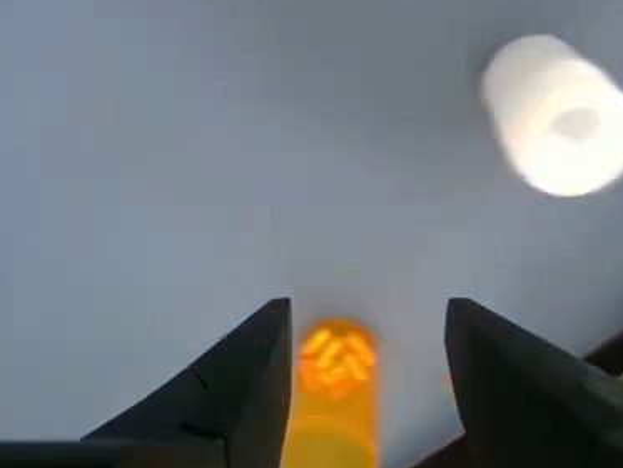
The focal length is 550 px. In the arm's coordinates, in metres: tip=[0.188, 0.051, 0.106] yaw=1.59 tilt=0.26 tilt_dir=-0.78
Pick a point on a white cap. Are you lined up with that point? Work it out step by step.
White cap: at (565, 114)
Going straight down, the gripper lands at: (417, 135)
Gap right in the image ≈ 0.040 m
Gap up in the image ≈ 0.027 m
Image right, in the arm's axes = (cos(yaw), sin(yaw)) = (cos(1.59), sin(1.59)) = (-0.019, 1.000)
Image up, in the arm's axes = (-sin(yaw), cos(yaw)) = (-1.000, -0.019)
Move = gap right × image right + gap up × image up = 0.040 × (-0.019, 1.000) + 0.027 × (-1.000, -0.019) = (-0.028, 0.039) m
Target = tip + move = (0.188, 0.051) + (-0.028, 0.039) = (0.160, 0.090) m
Length of the move = √((-0.028)² + 0.039²) = 0.048 m
Lined up (within 0.02 m)? 0.048 ≥ 0.02, so no
